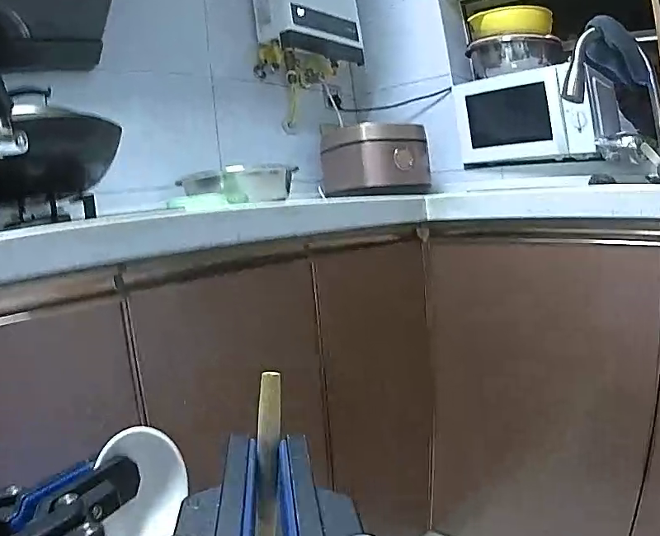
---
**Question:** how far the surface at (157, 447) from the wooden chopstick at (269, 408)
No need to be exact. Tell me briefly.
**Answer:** About 4 inches, straight-line.

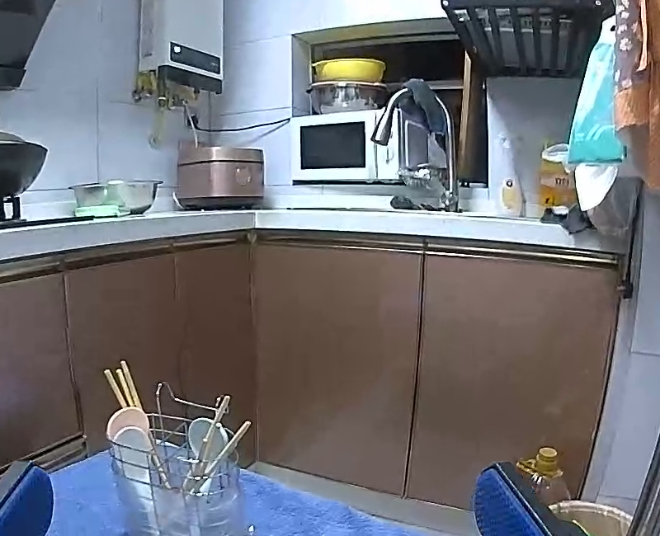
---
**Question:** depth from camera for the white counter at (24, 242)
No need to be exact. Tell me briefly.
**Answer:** Depth: 27 inches.

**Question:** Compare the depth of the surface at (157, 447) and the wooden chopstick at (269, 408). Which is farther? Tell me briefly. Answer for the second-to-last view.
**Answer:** The surface at (157, 447) is more distant.

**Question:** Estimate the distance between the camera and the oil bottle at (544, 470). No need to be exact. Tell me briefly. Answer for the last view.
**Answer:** About 36 inches from the camera.

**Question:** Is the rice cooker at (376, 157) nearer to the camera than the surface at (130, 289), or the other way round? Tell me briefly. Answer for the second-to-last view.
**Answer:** Should be the surface at (130, 289).

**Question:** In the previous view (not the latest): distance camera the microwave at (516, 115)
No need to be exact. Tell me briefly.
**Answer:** Roughly 50 inches.

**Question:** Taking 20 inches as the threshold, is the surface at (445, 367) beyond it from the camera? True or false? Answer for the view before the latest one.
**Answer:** true

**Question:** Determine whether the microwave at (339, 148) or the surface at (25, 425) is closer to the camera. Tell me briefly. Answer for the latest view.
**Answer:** The closer one is the surface at (25, 425).

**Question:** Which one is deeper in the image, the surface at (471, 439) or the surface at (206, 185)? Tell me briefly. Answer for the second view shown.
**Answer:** The surface at (206, 185).

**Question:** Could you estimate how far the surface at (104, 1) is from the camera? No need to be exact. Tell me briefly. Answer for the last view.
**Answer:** Close to 55 inches.

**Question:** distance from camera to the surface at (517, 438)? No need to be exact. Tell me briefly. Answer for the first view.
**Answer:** About 34 inches.

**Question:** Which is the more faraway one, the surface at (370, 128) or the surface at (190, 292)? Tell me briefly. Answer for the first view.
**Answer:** The surface at (370, 128), it's more distant.

